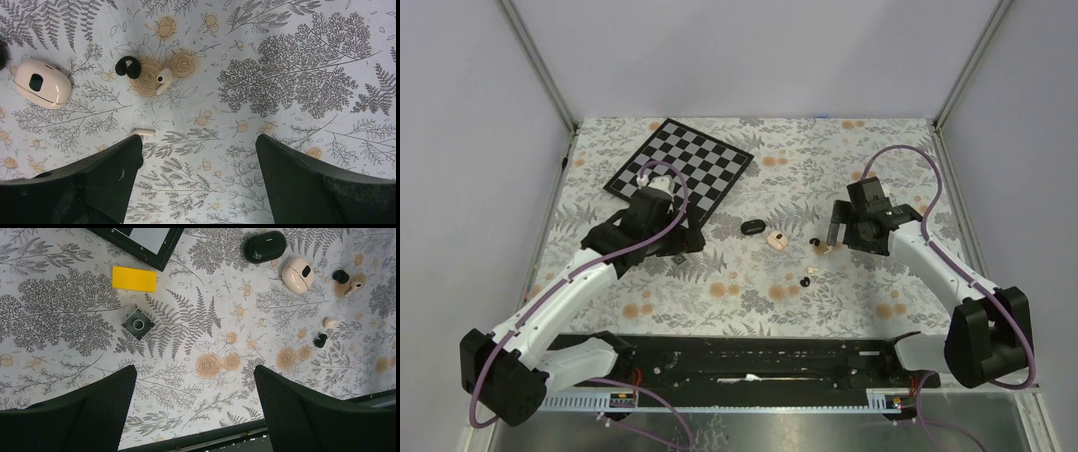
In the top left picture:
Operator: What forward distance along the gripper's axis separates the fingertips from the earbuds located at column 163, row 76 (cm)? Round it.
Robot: Around 8 centimeters
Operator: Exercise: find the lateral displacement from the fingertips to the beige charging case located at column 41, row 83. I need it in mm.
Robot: 163 millimeters to the left
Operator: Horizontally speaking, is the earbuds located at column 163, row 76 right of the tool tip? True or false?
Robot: False
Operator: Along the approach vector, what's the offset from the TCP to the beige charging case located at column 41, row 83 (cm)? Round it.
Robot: Around 8 centimeters
